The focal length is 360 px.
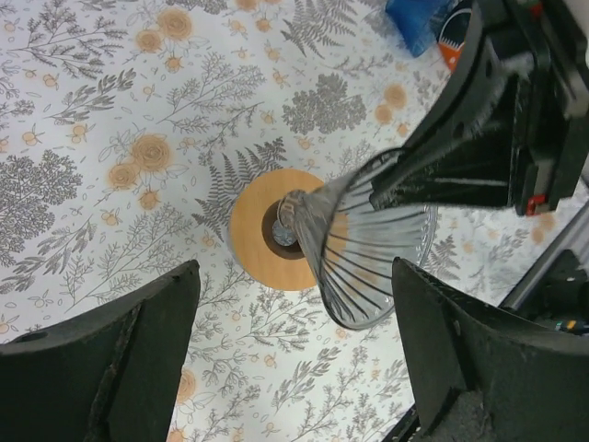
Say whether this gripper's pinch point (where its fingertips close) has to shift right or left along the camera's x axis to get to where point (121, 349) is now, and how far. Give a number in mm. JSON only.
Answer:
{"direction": "left", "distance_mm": 39}

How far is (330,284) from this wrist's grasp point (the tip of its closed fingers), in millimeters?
68

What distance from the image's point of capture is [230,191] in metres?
0.447

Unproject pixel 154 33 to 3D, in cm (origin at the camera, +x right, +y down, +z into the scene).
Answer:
(-18.0, -23.2, 44.0)

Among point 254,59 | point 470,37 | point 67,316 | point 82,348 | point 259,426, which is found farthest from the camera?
point 254,59

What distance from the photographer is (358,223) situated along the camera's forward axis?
253 millimetres

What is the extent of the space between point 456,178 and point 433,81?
455 millimetres

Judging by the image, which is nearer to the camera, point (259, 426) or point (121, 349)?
point (121, 349)

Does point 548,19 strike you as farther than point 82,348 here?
Yes

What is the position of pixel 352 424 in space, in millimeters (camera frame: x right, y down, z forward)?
(68, 259, 460)

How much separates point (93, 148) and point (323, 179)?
28.0 centimetres

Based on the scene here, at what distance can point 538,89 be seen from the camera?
0.140 metres

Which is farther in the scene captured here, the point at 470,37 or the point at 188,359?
the point at 188,359

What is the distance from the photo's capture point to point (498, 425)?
0.072m

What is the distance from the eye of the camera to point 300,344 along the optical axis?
0.451 metres

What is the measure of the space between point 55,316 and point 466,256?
548 mm

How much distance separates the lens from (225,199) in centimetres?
44.3

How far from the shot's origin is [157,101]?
1.414 feet

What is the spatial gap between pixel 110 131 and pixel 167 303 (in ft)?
1.211

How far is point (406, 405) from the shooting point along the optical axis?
48.9 centimetres

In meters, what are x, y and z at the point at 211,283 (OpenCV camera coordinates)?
(-0.104, 0.072, 0.424)

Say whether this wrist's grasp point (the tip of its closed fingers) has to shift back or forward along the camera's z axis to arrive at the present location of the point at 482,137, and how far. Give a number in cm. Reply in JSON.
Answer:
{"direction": "forward", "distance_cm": 3.2}

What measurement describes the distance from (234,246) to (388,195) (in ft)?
0.535

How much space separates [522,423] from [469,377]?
1.6 cm

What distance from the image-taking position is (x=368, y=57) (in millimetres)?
548

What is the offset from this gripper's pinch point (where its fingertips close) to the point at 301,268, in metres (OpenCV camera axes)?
(0.003, 0.025, 0.202)

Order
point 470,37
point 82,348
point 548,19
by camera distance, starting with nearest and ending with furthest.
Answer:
point 82,348
point 548,19
point 470,37
